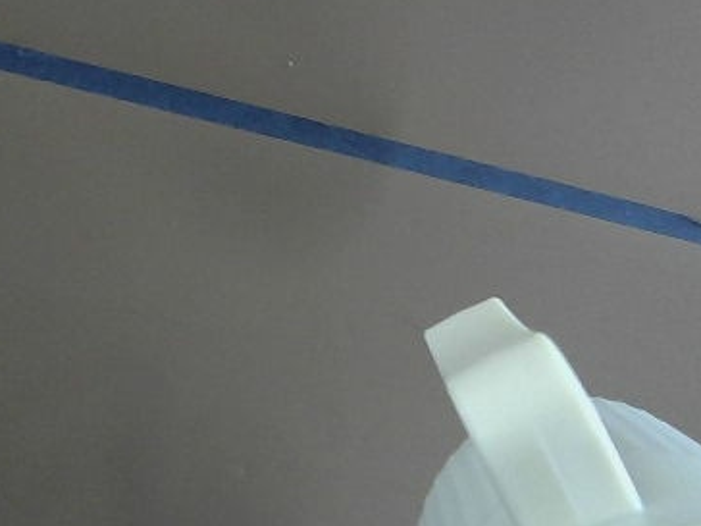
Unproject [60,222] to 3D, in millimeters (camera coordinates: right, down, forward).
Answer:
(-105, -15, 330)

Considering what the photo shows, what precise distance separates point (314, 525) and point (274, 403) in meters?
0.053

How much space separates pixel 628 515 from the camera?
0.459 ft

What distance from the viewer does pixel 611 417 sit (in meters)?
0.260

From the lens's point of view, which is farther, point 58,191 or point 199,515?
point 199,515

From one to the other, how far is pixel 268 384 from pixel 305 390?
14mm

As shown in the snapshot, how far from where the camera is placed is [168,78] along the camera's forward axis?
1.067 ft

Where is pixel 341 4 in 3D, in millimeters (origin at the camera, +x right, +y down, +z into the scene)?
(-3, -95, 328)

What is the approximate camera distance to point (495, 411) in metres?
0.140

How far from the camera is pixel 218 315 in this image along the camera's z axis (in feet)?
1.123

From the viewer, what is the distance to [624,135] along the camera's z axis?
34.9cm

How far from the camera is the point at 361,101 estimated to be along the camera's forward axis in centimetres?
33.5

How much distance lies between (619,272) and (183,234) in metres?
0.173

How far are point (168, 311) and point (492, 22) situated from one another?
0.164 metres

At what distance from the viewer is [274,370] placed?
349mm

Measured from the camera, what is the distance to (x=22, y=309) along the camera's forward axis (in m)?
0.334

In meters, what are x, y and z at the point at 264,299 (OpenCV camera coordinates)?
(-0.033, 0.014, 0.343)

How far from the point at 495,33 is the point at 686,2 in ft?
0.255

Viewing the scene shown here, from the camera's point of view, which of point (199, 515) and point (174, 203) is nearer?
point (174, 203)

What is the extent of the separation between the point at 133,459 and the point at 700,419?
0.231 meters
